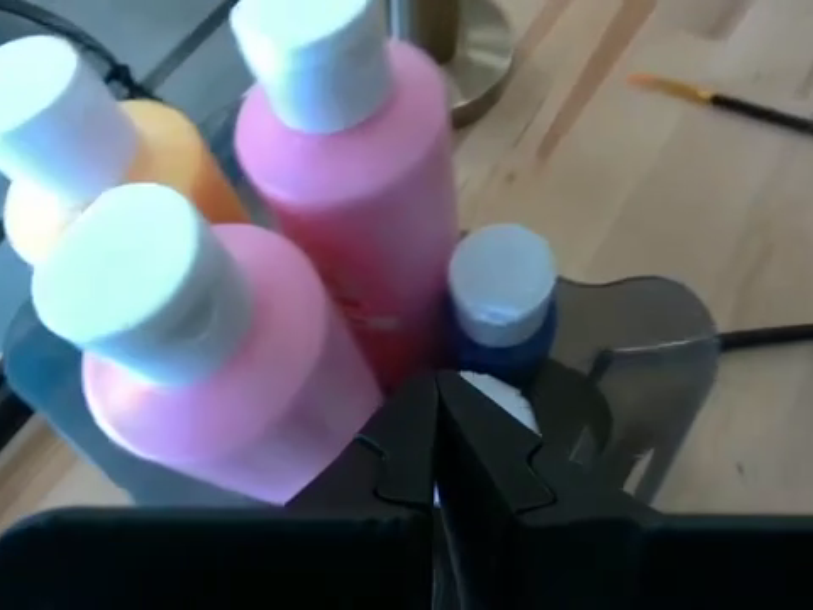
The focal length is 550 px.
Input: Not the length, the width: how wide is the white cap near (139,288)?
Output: around 3.2 cm
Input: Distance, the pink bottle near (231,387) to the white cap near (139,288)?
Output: around 2.6 cm
